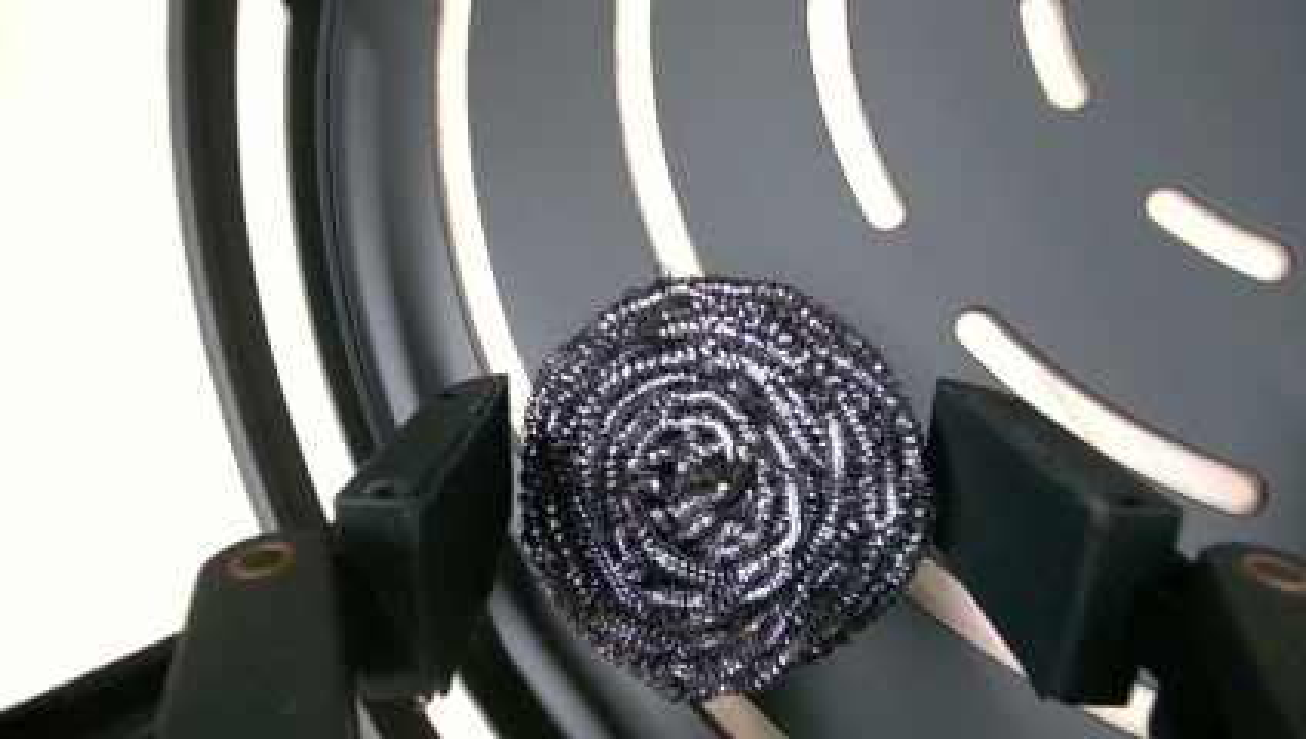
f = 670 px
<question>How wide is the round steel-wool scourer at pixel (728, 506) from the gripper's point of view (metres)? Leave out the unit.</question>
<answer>0.05</answer>
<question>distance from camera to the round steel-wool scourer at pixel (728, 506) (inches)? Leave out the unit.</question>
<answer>3</answer>
